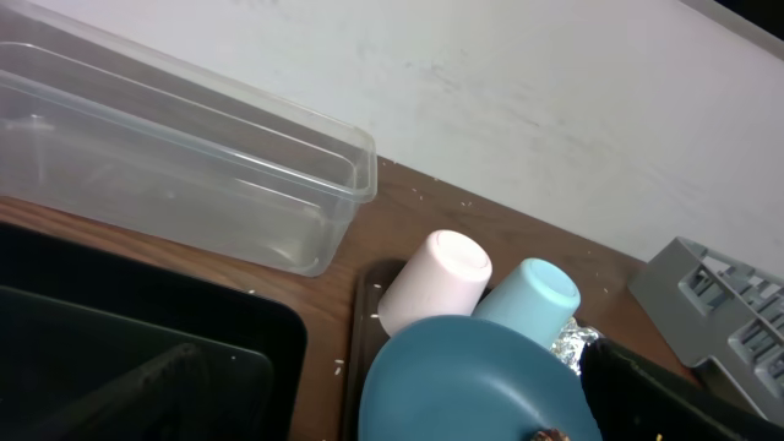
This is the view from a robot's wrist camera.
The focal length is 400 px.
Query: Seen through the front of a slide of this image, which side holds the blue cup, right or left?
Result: right
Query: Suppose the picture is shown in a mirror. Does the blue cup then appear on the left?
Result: yes
